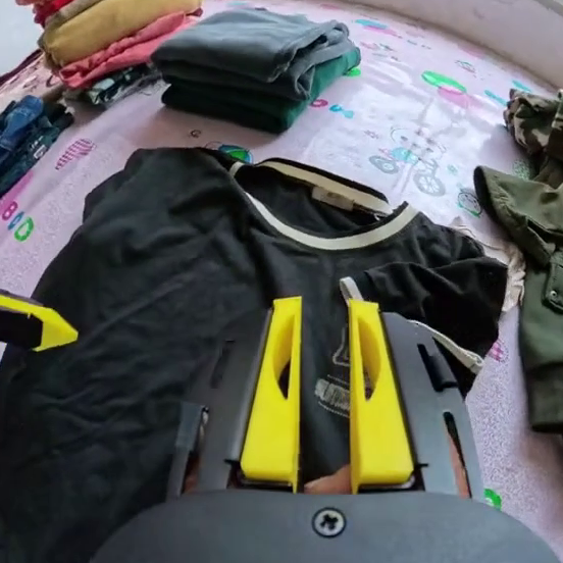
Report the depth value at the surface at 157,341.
316 millimeters
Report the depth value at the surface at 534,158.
487 millimeters
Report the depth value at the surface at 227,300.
340 millimeters
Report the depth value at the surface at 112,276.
349 millimeters
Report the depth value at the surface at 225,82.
448 millimeters
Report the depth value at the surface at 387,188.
434 millimeters
